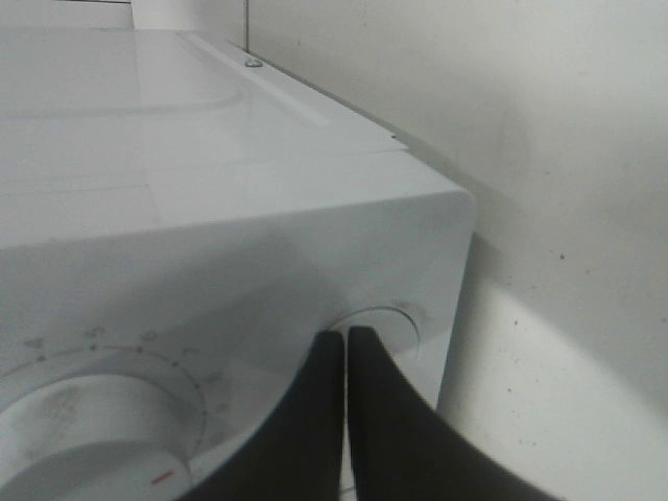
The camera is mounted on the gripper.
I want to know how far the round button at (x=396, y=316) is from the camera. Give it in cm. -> 12.9
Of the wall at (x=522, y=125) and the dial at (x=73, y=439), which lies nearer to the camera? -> dial
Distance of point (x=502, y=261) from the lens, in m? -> 0.144
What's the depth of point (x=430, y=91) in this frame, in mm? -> 163
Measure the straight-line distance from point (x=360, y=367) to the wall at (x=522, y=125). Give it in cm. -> 7.5
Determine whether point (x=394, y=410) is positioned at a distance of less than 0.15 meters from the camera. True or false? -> true
